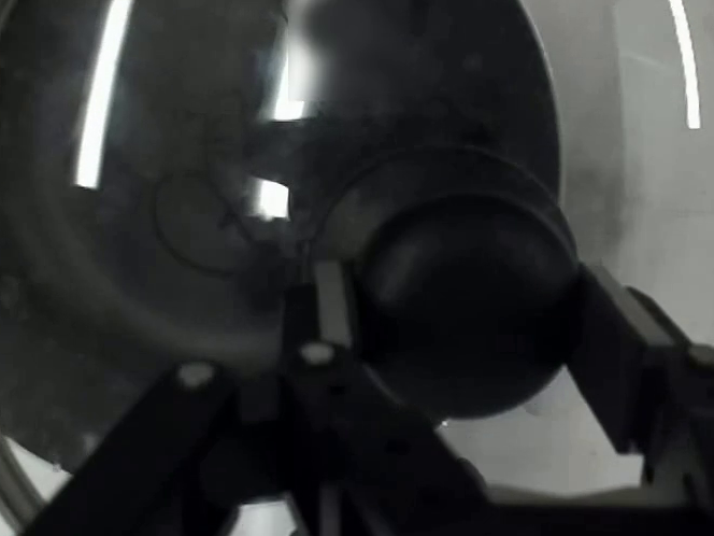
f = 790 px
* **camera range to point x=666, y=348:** 0.13 m
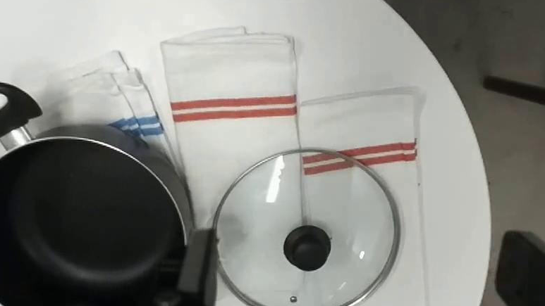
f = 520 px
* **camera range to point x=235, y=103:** 0.63 m
